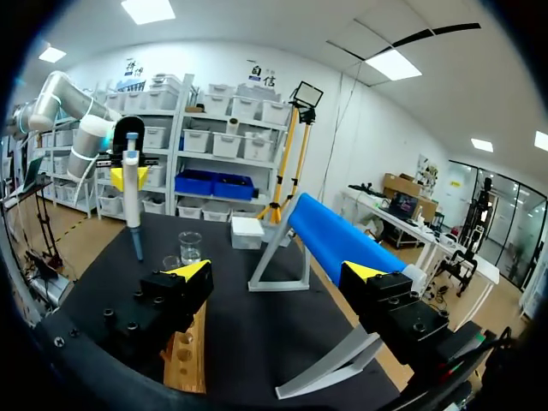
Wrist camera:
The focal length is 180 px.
Which is nearer to us in this shot, point (380,228) or the white tip box at pixel (249,232)? Answer in JSON. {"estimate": "white tip box at pixel (249,232)"}
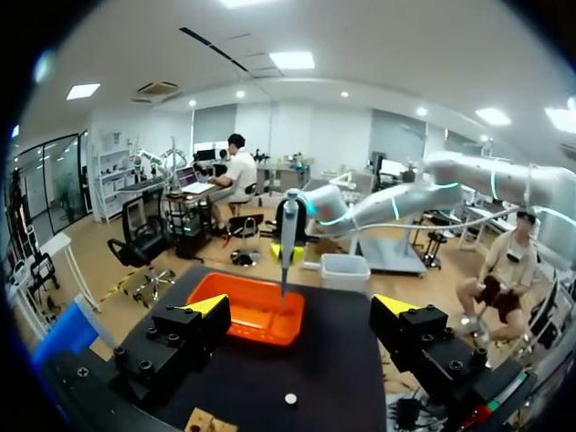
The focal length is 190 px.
Which is nearer to us in this shot, point (452,265) or point (270,175)? Answer in JSON. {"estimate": "point (452,265)"}
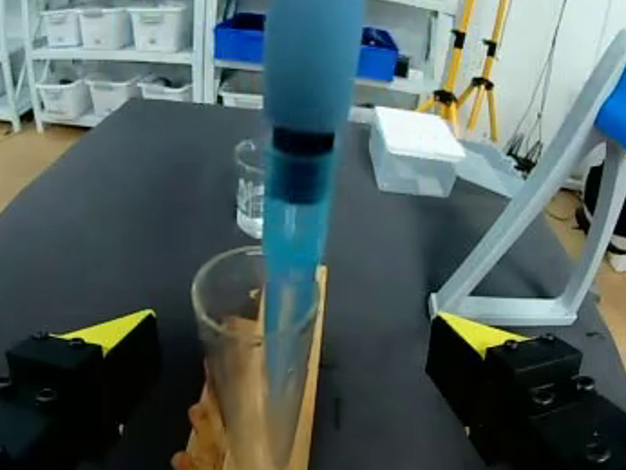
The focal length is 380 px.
Which is nearer to us in this shot, point (259,28) or point (438,241)? Answer in JSON. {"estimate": "point (438,241)"}
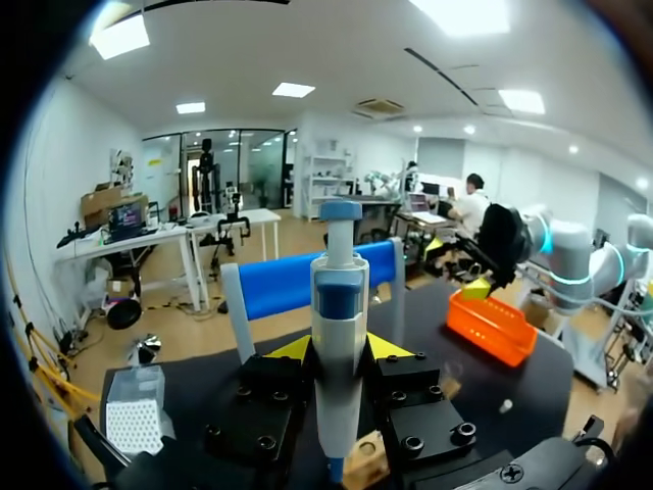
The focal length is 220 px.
Which is nearer to us in this shot, the pipette at pixel (339,306) or point (181,350)? Answer in JSON. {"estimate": "pipette at pixel (339,306)"}
